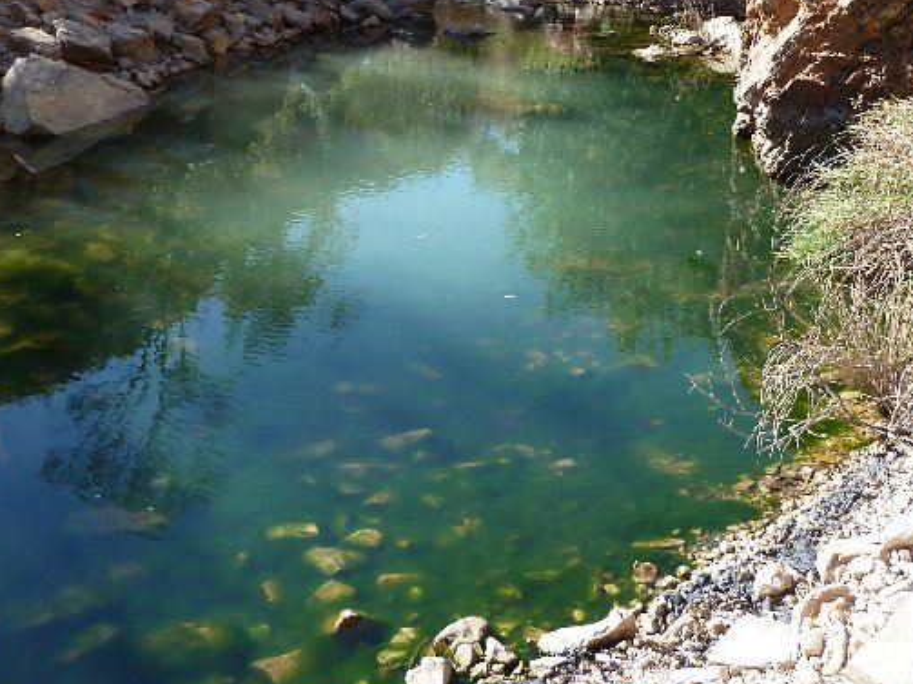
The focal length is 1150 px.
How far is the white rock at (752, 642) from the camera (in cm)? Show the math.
Endpoints: (712, 645), (797, 648)
Actual size ≈ 32.8 cm
Apparent size = √((797 − 712)² + (648 − 645)²) = 85 px
Depth = focal length × actual size / apparent size = 1150 × 32.8 / 85 = 443.8 cm
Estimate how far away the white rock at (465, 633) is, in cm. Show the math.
Endpoints: (433, 638), (490, 633)
Actual size ≈ 24.7 cm
Apparent size = √((490 − 433)² + (638 − 633)²) = 57 px
Depth = focal length × actual size / apparent size = 1150 × 24.7 / 57 = 498.3 cm
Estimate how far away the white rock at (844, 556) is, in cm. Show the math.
Endpoints: (815, 569), (880, 539)
Actual size ≈ 30.6 cm
Apparent size = √((880 − 815)² + (569 − 539)²) = 72 px
Depth = focal length × actual size / apparent size = 1150 × 30.6 / 72 = 488.8 cm
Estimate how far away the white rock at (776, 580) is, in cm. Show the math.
Endpoints: (753, 582), (795, 582)
Actual size ≈ 18.6 cm
Apparent size = 795 − 753 = 42 px
Depth = focal length × actual size / apparent size = 1150 × 18.6 / 42 = 509.3 cm
